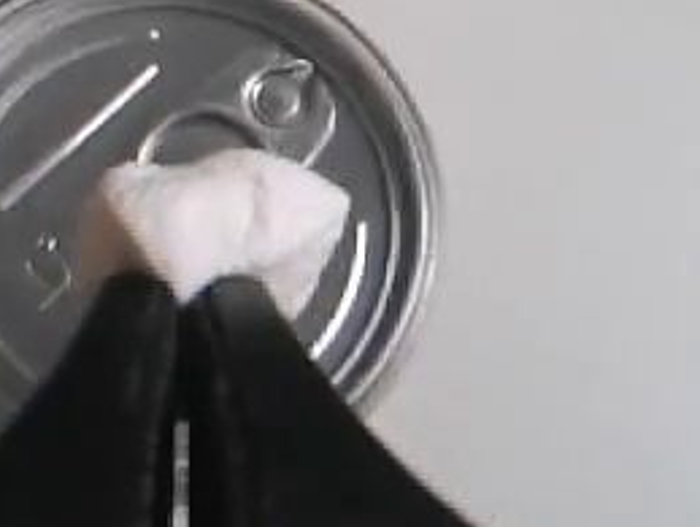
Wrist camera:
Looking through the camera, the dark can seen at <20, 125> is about 16.5 centimeters away.
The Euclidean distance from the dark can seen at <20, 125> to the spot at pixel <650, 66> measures 18.0 centimeters.
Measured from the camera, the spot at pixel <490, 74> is 30.2 centimeters away.
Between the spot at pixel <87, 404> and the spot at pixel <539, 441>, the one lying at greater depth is the spot at pixel <539, 441>.
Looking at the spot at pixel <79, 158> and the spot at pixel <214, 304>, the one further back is the spot at pixel <79, 158>.
